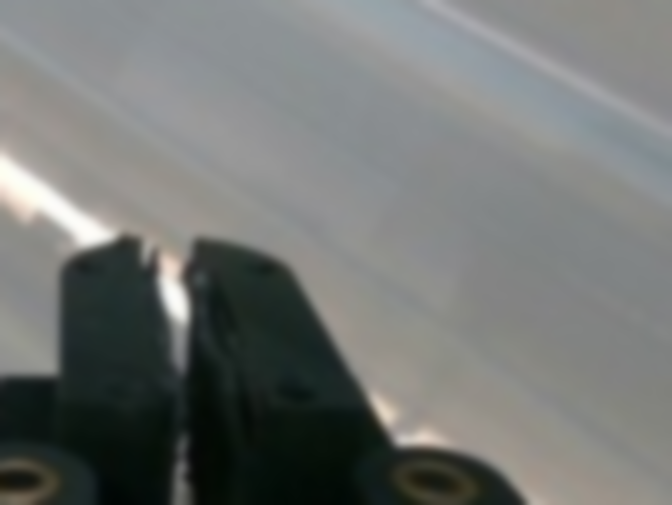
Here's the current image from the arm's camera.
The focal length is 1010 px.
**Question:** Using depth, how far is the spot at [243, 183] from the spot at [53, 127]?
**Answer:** 0.072 m

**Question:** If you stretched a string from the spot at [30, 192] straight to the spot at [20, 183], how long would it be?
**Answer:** 0.005 m

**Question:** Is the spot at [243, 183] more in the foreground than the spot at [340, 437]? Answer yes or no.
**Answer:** No

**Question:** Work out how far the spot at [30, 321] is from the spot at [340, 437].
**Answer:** 0.246 m

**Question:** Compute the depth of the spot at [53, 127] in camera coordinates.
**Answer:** 0.353 m

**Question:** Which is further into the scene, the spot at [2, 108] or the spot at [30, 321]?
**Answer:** The spot at [2, 108]

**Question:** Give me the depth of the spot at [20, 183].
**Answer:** 0.336 m

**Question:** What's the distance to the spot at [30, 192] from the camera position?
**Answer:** 0.334 m

